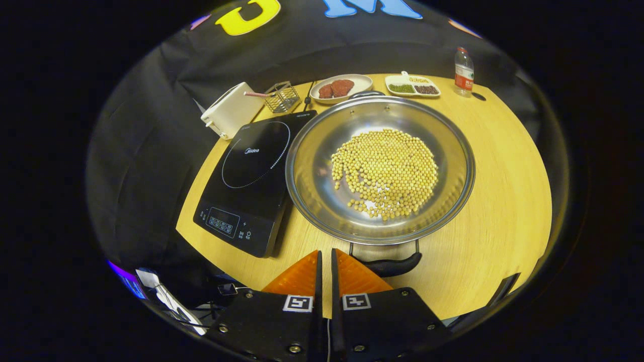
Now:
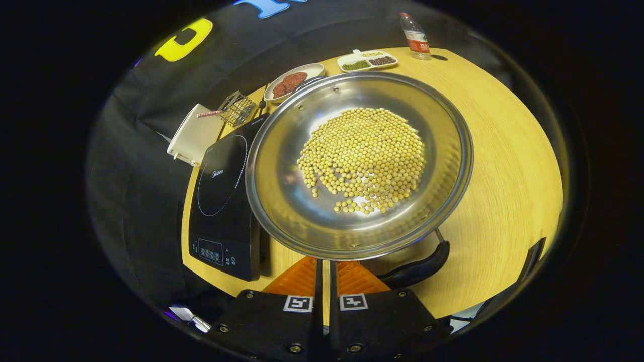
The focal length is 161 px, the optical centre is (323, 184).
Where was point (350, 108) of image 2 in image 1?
[392, 129]
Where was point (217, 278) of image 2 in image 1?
[212, 250]
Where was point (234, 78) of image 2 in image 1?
[285, 67]
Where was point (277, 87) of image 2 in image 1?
[324, 88]
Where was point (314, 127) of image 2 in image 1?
[356, 133]
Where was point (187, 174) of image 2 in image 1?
[210, 144]
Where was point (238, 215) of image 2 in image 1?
[268, 194]
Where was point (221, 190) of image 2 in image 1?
[254, 166]
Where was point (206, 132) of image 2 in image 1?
[244, 111]
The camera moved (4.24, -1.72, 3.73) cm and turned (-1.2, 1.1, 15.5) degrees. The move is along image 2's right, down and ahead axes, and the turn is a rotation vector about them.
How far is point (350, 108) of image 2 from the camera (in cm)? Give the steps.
In image 1: (392, 129)
Lens distortion: too large to triangulate
Estimated depth ≈ 22.5 cm
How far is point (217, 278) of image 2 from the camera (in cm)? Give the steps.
In image 1: (212, 250)
Lens distortion: too large to triangulate
Estimated depth ≈ 26.1 cm
